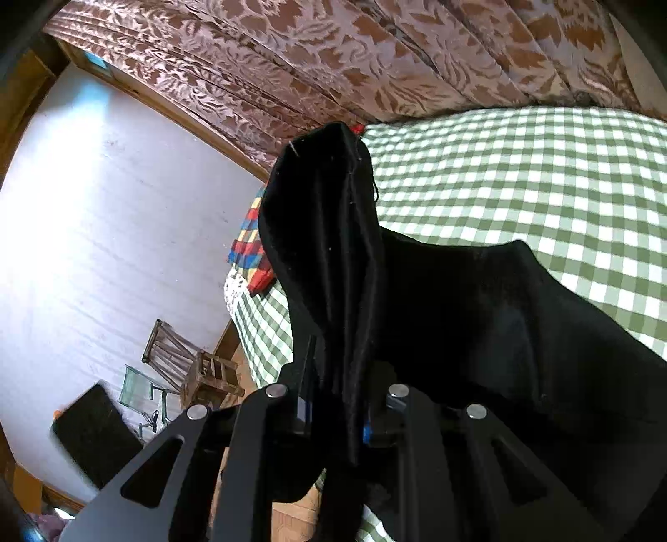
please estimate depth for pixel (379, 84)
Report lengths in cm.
34.4 cm

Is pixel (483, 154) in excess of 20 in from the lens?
No

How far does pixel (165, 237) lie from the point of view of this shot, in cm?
144.3 cm

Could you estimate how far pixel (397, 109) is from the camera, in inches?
16.0 in

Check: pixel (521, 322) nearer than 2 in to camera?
No

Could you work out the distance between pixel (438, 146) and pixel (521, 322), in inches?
12.2 in

